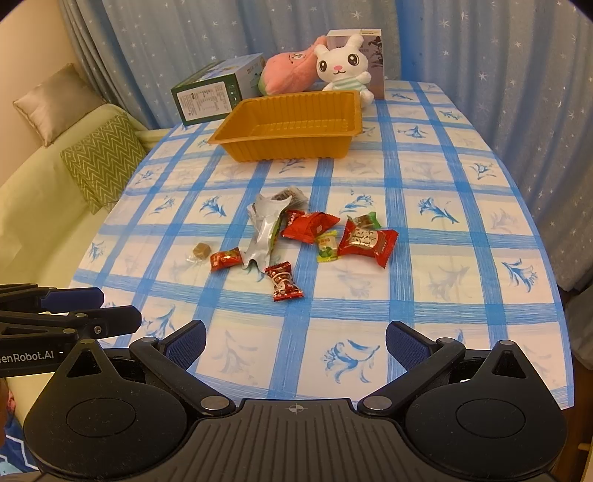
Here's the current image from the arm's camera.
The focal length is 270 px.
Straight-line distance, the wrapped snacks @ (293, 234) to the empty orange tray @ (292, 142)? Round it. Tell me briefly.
0.18 m or so.
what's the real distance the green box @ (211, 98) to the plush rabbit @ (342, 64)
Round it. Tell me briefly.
I'd say 0.35 m.
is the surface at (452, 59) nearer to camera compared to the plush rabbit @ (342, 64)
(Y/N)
N
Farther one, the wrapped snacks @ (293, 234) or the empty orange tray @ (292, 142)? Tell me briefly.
The empty orange tray sits farther back.
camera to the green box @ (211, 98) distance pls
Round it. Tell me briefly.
About 0.62 m.
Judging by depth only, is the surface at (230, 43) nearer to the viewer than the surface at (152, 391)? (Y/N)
N
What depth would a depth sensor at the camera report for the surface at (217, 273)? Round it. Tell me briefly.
The camera is 0.37 m from the surface at (217, 273).
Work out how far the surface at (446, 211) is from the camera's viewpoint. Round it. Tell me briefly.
I'd estimate 0.36 m.
